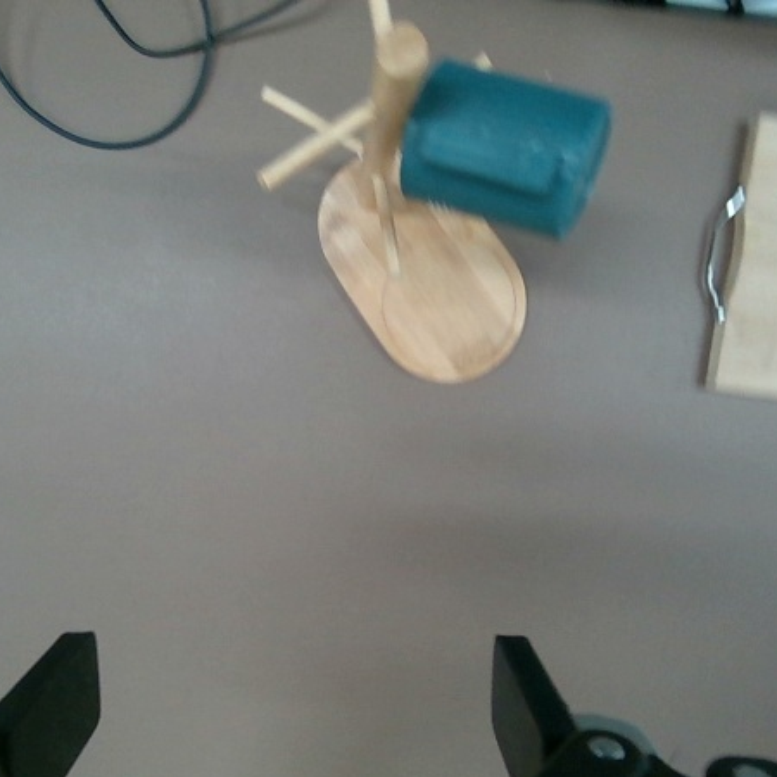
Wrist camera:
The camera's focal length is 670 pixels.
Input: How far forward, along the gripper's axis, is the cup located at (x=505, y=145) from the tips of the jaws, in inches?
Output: Approx. 7.7 inches.
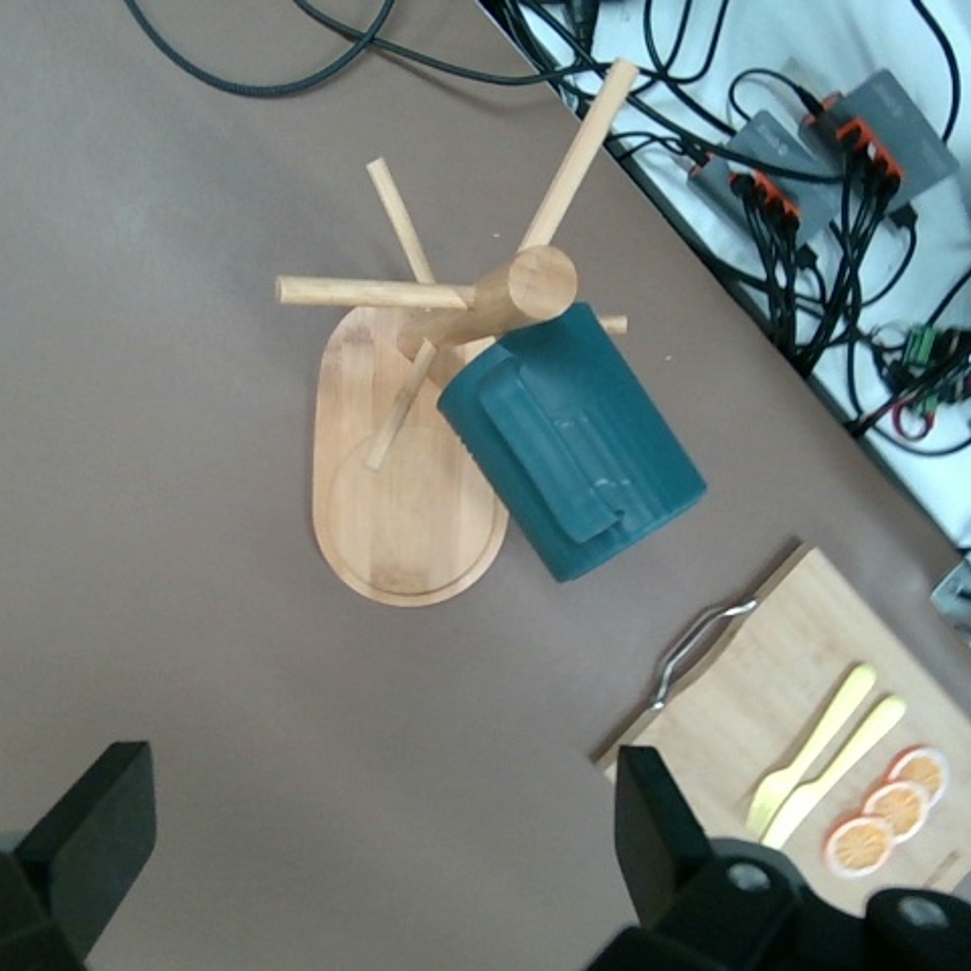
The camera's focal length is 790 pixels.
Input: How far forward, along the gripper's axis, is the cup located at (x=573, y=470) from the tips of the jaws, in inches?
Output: Approx. 5.6 inches.
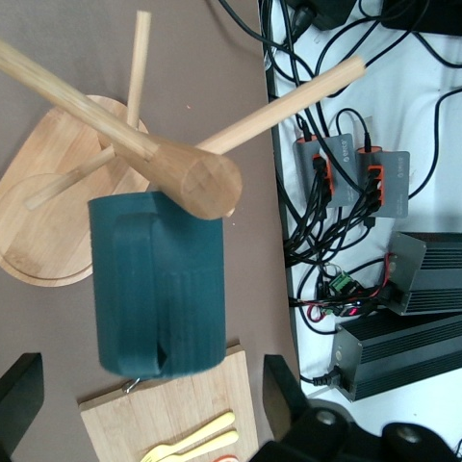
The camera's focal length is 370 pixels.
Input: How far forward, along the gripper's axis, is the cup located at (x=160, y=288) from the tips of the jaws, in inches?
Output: Approx. 0.9 inches.
